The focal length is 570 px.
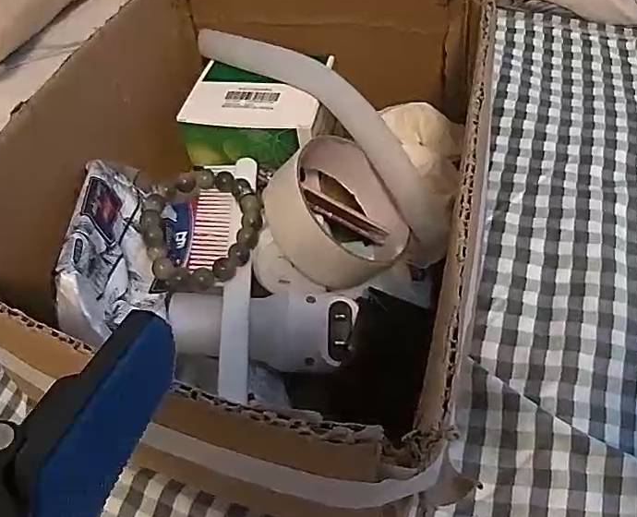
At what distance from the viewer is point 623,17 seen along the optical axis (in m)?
0.451

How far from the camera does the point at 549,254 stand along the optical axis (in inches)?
13.37

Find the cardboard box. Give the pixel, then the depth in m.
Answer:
(282, 451), 0.164 m

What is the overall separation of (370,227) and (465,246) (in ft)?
0.367

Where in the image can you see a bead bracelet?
(203, 230)

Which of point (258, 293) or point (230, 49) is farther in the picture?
point (230, 49)

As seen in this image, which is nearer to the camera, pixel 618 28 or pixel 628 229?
pixel 628 229

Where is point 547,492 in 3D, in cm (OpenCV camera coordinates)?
(10.8, 12.2, 25.2)

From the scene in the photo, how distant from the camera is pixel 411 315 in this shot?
0.310 m

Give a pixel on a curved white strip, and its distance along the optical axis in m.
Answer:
(337,105), 0.321 m

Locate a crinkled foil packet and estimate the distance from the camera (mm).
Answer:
[97,253], 266 mm

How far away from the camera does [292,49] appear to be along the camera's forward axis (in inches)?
14.49

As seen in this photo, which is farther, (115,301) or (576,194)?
(576,194)

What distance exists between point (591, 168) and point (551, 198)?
45 millimetres

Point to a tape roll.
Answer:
(342, 211)

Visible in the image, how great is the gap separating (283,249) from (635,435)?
0.212m

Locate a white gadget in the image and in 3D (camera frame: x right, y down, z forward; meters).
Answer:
[291, 327], at (-0.014, 0.034, 0.281)

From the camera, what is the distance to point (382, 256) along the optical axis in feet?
0.985

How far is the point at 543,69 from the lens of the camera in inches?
17.93

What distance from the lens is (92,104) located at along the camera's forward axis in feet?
1.016

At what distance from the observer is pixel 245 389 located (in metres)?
0.266

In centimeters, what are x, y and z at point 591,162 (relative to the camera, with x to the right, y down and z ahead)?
(19.8, -6.6, 37.7)

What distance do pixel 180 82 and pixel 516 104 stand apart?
10.37 inches
